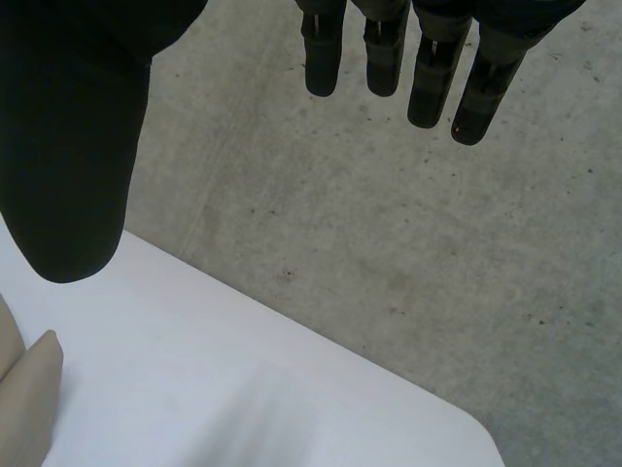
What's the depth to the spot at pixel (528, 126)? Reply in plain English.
About 621 millimetres.

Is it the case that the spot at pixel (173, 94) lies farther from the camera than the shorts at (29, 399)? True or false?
True.

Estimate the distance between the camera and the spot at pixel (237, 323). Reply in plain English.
It's roughly 621 millimetres from the lens.

